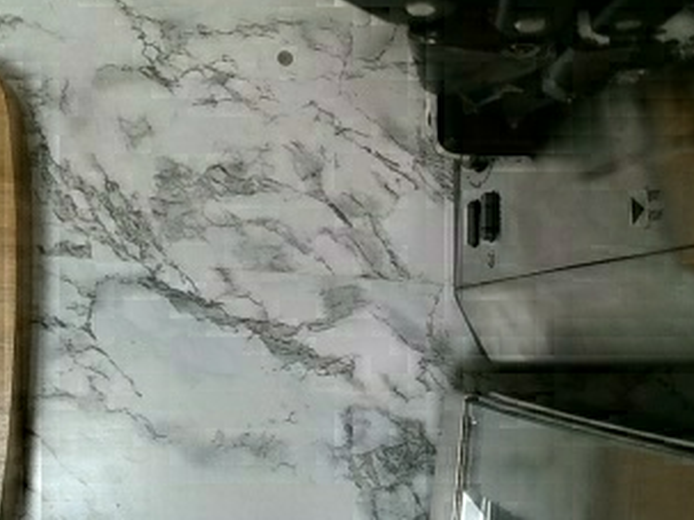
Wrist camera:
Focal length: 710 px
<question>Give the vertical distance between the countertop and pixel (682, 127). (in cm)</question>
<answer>15.0 centimeters</answer>
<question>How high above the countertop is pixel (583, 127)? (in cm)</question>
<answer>11.7 centimeters</answer>
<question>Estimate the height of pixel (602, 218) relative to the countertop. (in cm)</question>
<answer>12.5 centimeters</answer>
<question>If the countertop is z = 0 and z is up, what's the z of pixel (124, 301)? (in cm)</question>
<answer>0.0 centimeters</answer>
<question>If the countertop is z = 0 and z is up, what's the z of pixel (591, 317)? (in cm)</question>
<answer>11.1 centimeters</answer>
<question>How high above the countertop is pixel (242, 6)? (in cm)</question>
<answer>0.0 centimeters</answer>
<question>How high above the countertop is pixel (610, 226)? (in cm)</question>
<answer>12.9 centimeters</answer>
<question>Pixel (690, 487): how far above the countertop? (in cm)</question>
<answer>14.6 centimeters</answer>
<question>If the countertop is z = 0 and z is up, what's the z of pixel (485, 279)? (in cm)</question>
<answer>5.3 centimeters</answer>
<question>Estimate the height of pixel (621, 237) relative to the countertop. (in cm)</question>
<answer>13.3 centimeters</answer>
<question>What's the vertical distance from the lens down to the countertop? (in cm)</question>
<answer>27.6 centimeters</answer>
